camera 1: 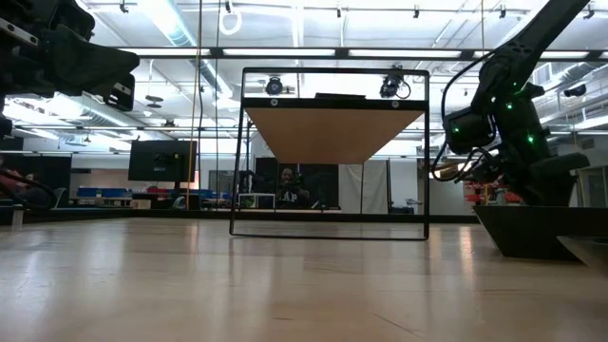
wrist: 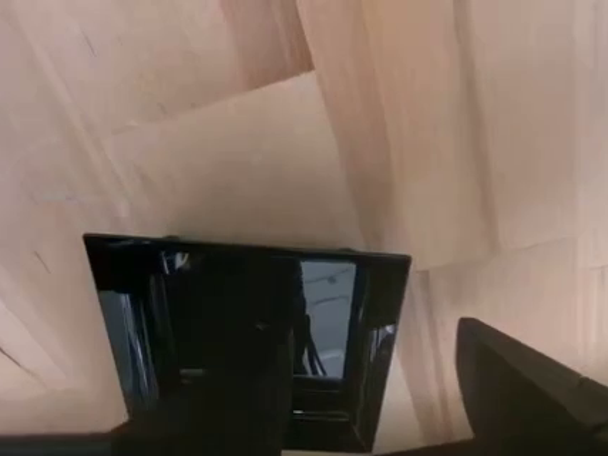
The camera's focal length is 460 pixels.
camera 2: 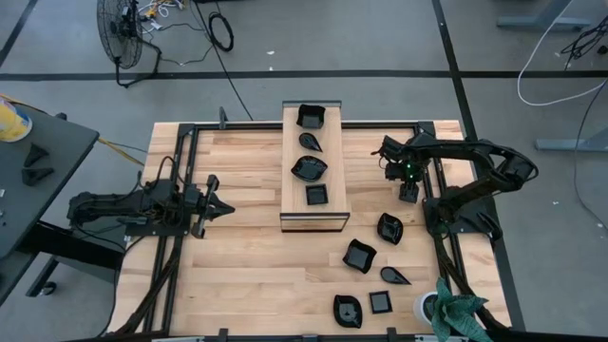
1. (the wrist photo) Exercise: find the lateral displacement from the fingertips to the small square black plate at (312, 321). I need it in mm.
15 to the left
